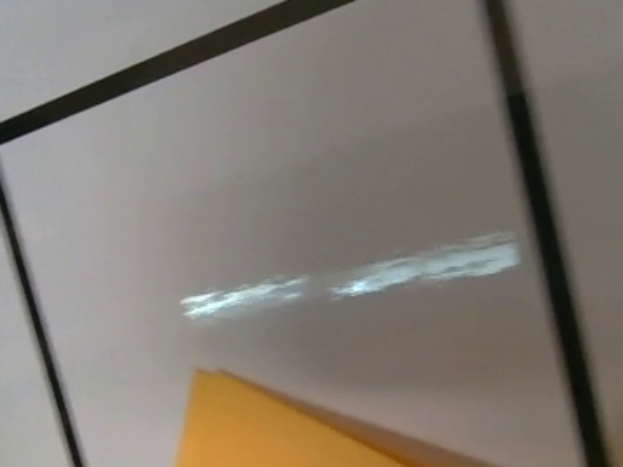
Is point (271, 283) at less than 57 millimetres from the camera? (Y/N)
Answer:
N
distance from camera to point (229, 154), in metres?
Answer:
0.117 metres
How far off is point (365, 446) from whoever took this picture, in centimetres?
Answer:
11.1 centimetres
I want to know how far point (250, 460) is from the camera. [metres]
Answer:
0.121 metres
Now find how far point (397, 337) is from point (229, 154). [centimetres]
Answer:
4.1 centimetres
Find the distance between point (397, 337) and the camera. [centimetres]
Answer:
10.7 centimetres
